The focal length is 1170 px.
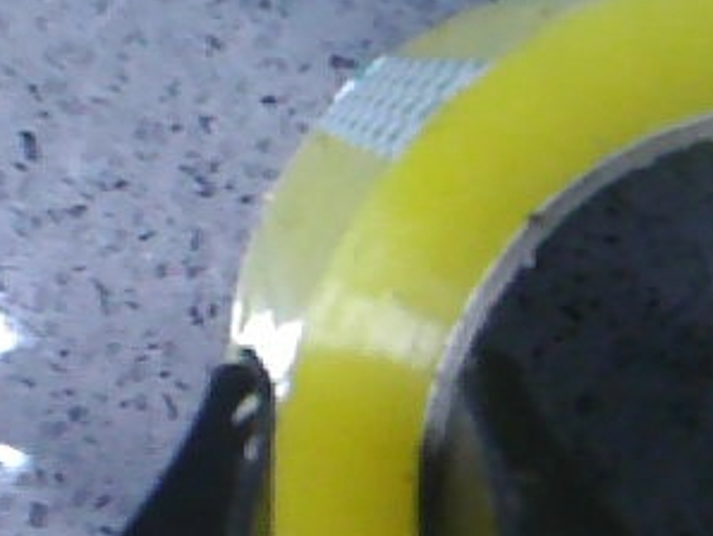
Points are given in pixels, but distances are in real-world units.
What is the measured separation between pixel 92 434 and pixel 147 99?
0.163 feet

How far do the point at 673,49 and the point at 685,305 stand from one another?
0.289ft

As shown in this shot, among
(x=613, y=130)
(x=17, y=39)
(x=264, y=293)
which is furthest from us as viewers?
(x=17, y=39)

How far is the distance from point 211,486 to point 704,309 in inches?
4.39

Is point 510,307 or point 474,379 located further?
point 510,307

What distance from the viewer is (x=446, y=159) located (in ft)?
0.33

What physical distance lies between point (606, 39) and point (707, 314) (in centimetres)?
9.2

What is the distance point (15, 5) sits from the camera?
168 millimetres

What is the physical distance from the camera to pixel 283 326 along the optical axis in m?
0.11

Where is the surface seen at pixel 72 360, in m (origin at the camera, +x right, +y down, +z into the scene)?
(-0.042, 0.013, 0.174)

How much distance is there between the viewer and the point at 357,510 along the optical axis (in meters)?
0.10

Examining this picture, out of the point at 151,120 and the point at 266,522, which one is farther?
the point at 151,120

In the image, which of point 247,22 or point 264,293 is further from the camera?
point 247,22

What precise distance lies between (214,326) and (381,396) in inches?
2.98

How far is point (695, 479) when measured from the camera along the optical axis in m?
0.18

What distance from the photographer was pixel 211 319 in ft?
0.58

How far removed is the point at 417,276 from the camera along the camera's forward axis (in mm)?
102

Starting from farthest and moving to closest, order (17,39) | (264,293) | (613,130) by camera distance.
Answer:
(17,39), (264,293), (613,130)

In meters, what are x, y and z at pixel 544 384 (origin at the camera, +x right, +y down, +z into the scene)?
(0.028, 0.017, 0.181)

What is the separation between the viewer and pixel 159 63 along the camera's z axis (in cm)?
17.1

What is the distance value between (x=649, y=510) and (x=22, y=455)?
3.68 inches

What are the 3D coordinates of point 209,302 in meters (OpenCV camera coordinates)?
(-0.022, 0.005, 0.175)

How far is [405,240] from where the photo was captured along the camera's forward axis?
0.333 feet
